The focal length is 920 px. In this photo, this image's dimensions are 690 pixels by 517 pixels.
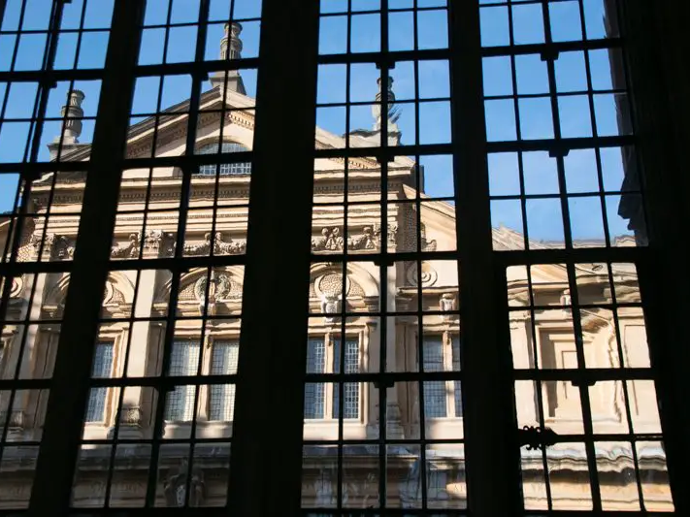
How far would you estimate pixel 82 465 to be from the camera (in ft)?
24.7

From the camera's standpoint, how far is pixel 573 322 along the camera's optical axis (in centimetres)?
759

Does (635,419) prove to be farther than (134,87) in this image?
No

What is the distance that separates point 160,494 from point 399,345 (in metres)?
2.30

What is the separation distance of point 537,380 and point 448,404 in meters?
0.73

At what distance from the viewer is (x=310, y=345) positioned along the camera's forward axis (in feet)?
25.8

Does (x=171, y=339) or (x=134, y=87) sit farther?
(x=134, y=87)

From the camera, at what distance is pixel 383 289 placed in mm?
8015

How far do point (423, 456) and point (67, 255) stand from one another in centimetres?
384

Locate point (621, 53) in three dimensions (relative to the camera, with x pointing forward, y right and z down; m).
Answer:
(8.82, 2.63, -1.95)

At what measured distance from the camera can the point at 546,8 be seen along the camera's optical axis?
9.15 m

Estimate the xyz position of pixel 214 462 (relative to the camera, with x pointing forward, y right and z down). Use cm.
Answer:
(746, -106, 165)

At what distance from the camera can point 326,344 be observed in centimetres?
783

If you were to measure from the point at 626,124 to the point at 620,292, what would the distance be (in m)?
1.74

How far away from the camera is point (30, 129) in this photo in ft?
30.3

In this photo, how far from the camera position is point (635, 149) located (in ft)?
27.2

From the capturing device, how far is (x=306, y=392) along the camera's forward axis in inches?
301

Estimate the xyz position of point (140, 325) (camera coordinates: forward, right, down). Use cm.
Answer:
(807, -180, 59)

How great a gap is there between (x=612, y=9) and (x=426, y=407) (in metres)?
4.48

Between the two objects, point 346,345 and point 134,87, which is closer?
point 346,345

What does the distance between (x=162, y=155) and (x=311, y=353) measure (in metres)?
2.59
